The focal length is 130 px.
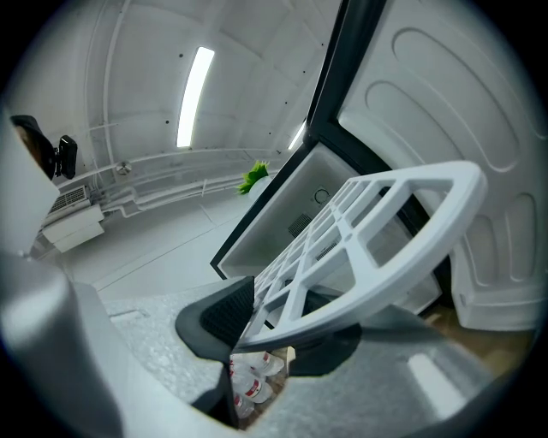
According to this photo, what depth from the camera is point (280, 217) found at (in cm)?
46.3

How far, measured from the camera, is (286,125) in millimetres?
3983

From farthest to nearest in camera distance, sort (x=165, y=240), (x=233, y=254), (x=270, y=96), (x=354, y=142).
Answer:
(x=270, y=96), (x=165, y=240), (x=233, y=254), (x=354, y=142)

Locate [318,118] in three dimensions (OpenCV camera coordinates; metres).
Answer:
(0.058, -0.124, 0.136)

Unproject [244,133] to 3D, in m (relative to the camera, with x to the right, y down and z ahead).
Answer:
(-0.760, -2.269, 3.172)

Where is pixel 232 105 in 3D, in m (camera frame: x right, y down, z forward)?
(-0.868, -2.427, 2.260)

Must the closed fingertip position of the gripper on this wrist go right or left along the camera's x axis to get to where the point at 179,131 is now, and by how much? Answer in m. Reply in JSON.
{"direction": "left", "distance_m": 1.114}

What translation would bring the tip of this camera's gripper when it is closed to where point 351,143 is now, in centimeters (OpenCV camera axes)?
(10.5, -14.3, 2.6)

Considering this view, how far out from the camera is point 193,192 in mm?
2096

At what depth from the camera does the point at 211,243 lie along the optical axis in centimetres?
216.9

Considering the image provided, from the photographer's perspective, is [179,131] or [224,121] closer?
[179,131]

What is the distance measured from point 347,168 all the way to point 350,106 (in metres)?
0.10

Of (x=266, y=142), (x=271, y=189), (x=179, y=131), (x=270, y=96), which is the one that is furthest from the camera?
(x=266, y=142)

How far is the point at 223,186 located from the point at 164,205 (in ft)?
4.13

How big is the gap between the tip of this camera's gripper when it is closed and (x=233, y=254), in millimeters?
244

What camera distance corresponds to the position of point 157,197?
5.081 ft

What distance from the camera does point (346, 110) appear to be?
10.8cm

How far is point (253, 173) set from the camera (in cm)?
41.4

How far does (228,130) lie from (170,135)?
138.4 cm

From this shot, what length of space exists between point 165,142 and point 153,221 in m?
1.47

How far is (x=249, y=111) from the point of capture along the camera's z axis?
268.2 centimetres

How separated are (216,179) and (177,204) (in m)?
0.97

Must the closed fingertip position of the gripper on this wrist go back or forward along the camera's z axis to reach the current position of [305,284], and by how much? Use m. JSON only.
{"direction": "back", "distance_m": 0.037}

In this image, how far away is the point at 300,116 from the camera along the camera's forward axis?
4019mm

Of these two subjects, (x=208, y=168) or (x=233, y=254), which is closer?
(x=233, y=254)

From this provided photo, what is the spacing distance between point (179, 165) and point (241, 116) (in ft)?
6.10

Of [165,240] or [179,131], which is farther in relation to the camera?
[165,240]
